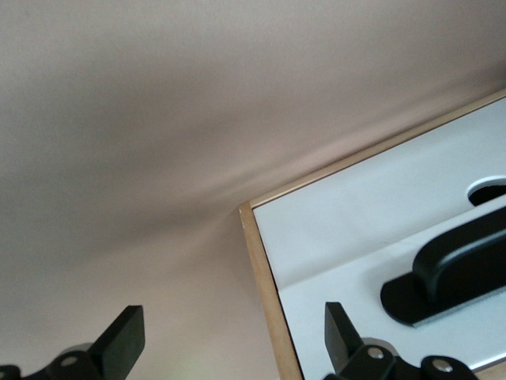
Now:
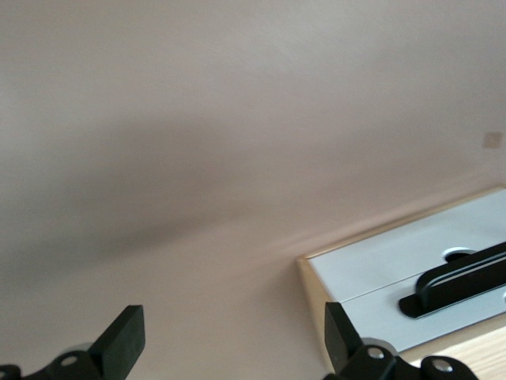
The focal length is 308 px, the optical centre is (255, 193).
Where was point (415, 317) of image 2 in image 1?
[414, 323]
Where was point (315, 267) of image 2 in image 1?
[260, 223]
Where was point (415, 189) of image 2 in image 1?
[422, 81]
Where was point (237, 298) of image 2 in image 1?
[161, 269]
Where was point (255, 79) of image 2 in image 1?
out of view
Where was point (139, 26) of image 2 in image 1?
out of view
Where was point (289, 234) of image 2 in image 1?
[219, 174]
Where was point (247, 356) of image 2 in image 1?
[197, 331]
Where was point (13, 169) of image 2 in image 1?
out of view
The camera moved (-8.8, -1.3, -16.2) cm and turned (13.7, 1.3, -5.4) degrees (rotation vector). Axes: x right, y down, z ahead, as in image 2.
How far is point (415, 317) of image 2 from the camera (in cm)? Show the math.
Same point in image 1: (414, 323)
Lens distortion: small
Corrected for the turn = (414, 323) rotated by (-13.7, -1.3, 5.4) degrees = (410, 436)
Parallax in y = 436 − 317 = 119 px
Pixels from centre = 436 − 193 = 243 px
Depth = (focal length × move down − pixels from centre × move ahead) ÷ parallax = (308 × (-1.3) − 243 × (-16.2)) ÷ 119 = (-400.4 − (-3936.6)) ÷ 119 = 3536.2 ÷ 119 = 29.7 cm
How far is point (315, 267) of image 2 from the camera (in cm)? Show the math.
Same point in image 1: (260, 223)
Lens distortion: small
Corrected for the turn = (260, 223) rotated by (-13.7, -1.3, 5.4) degrees = (246, 301)
Parallax in x = 246 − 315 = -69 px
Pixels from centre = 246 − 255 = -9 px
Depth = (focal length × move right − pixels from centre × move ahead) ÷ parallax = (308 × (-8.8) − (-9) × (-16.2)) ÷ (-69) = (-2710.4 − 145.8) ÷ (-69) = -2856.2 ÷ (-69) = 41.4 cm
